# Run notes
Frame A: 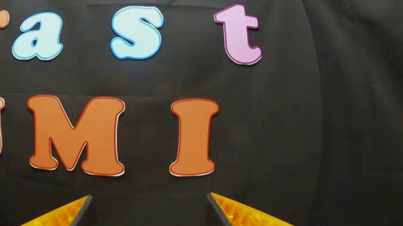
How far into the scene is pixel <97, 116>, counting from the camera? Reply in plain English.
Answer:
Measured from the camera, pixel <97, 116> is 686 mm away.
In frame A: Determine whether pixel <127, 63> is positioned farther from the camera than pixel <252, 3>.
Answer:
no
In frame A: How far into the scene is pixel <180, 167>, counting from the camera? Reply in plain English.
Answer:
The distance between the lens and pixel <180, 167> is 745 mm.
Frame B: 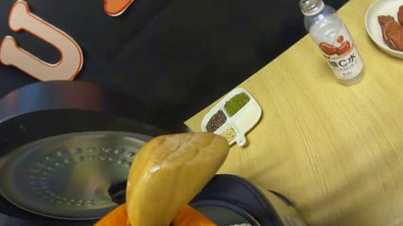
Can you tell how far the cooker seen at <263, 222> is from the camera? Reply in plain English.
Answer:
From where the picture was taken, the cooker seen at <263, 222> is about 190 mm away.
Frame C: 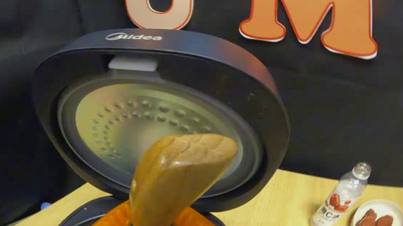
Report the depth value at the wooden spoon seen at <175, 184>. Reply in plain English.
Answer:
The wooden spoon seen at <175, 184> lies at roughly 83 mm from the camera.
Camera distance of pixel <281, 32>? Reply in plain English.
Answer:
The depth of pixel <281, 32> is 509 mm.
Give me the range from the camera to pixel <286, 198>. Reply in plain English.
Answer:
The range from the camera to pixel <286, 198> is 505 mm.
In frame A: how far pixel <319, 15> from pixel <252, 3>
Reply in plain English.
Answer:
Pixel <319, 15> and pixel <252, 3> are 347 mm apart.
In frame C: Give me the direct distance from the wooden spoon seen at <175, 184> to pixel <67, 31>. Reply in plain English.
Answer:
Straight-line distance, the wooden spoon seen at <175, 184> to pixel <67, 31>: 770 mm.
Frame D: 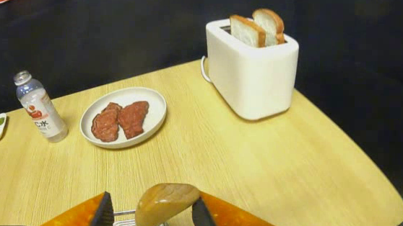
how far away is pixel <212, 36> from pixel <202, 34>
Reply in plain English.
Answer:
The distance of pixel <202, 34> from pixel <212, 36> is about 190 mm.
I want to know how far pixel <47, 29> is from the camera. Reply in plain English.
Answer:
In this image, the depth of pixel <47, 29> is roughly 477 mm.
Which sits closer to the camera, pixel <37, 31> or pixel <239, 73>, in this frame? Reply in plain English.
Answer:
For pixel <37, 31> versus pixel <239, 73>, closer to the camera is pixel <239, 73>.
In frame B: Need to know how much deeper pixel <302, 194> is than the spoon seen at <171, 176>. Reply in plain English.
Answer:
Subtracting the depth of the spoon seen at <171, 176> from that of pixel <302, 194> gives 235 mm.
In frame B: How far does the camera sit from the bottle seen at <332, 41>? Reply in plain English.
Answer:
The bottle seen at <332, 41> is at a depth of 292 mm.
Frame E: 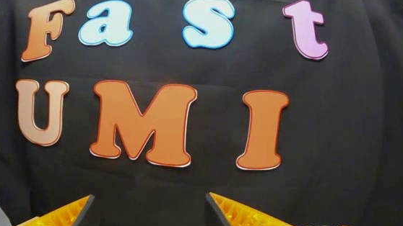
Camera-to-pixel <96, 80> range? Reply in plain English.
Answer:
Judging by eye, pixel <96, 80> is 726 mm from the camera.
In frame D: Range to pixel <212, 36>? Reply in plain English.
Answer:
Judging by eye, pixel <212, 36> is 466 mm from the camera.
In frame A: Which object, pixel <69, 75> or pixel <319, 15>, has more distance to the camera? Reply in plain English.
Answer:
Comparing how far pixel <69, 75> and pixel <319, 15> are from the camera, the farther is pixel <319, 15>.
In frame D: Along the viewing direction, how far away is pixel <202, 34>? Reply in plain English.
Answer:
In camera coordinates, pixel <202, 34> has a depth of 640 mm.
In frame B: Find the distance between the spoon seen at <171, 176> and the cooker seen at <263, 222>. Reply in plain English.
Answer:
From the spoon seen at <171, 176> to the cooker seen at <263, 222> it is 154 mm.
